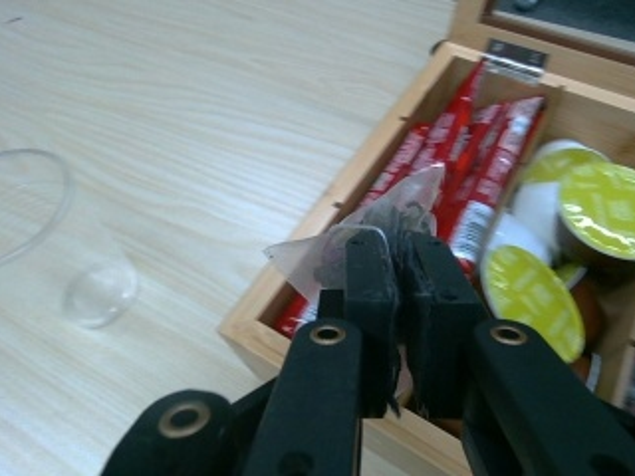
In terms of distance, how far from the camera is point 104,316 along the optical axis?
27.6 cm

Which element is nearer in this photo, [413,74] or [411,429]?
[411,429]

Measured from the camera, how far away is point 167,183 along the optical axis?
1.089 feet

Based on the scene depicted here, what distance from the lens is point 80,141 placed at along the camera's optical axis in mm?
367

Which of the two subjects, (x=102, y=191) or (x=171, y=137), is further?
(x=171, y=137)

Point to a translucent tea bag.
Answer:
(318,256)

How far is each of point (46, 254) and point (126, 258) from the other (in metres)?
0.057

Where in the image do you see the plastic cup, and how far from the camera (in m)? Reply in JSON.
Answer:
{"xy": [24, 238], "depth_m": 0.318}

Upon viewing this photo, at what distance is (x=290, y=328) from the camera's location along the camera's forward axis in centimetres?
19.3

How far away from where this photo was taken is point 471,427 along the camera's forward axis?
73mm

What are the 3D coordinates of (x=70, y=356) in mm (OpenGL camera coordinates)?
(-145, -70, -266)

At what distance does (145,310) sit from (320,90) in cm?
22.5

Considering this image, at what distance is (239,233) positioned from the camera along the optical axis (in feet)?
0.987

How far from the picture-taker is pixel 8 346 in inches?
10.81

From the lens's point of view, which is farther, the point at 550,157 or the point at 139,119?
the point at 139,119

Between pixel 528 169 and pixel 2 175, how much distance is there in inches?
15.12

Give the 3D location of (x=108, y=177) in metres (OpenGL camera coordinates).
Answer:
(-0.158, 0.046, -0.342)

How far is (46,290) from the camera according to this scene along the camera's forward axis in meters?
0.293
